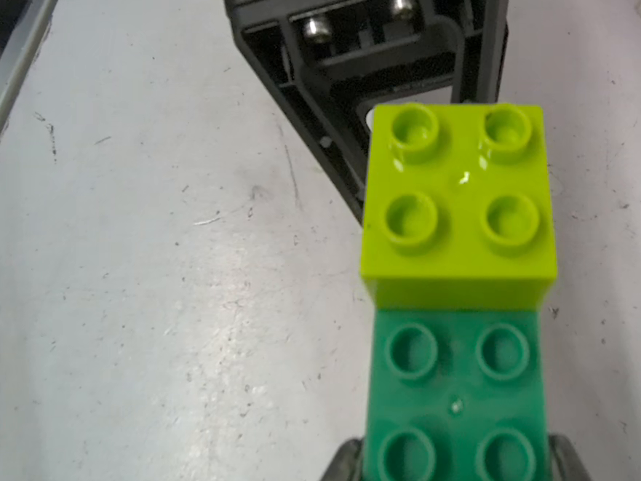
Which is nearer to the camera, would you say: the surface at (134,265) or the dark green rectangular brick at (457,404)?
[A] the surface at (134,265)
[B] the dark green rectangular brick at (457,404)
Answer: B
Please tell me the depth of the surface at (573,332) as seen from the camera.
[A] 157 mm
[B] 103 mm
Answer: A
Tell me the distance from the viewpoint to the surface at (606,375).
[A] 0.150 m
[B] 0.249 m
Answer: A
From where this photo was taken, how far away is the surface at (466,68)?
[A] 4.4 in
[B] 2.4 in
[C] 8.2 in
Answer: A
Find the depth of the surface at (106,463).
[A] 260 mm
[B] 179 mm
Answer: B
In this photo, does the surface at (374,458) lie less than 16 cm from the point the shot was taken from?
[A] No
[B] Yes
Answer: B
